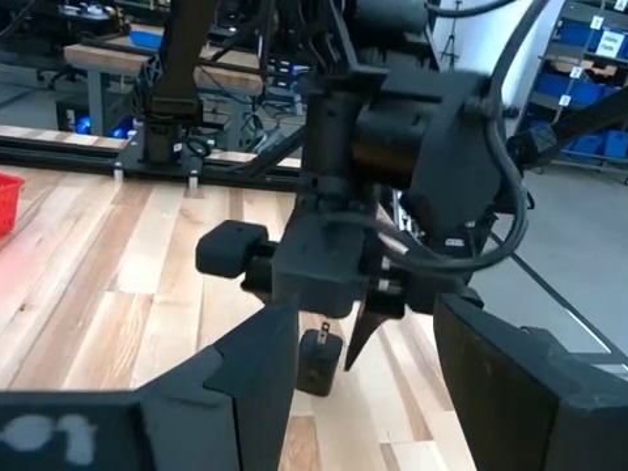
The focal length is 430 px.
- Based on this photo, what's the distance between the spot at pixel <592, 37> and the spot at pixel <121, 280> in centimeters? Roughly is fine. Leave out the unit.
= 502
- I want to know how far the spot at pixel <279, 415> is from the camera. Answer in centimeters. Roughly is fine. Leave out the unit.
= 8
- Estimate the camera's range to the spot at pixel <592, 37>. Answer in centimeters. Roughly is fine. Leave out the unit.
= 401
- Please compare the spot at pixel <49, 153> and the spot at pixel <415, 43> and say which is nearer to the camera.
= spot at pixel <415, 43>
- what depth is the spot at pixel <121, 280> at
Answer in centimeters. Roughly is fine. Leave out the unit.
= 42
- The spot at pixel <101, 351> vs the spot at pixel <223, 284>, which is nearer the lens?
= spot at pixel <101, 351>
- The spot at pixel <49, 153> from the spot at pixel <101, 351>, distance in centimeters? Roughly is fine. Leave out the unit.
= 44
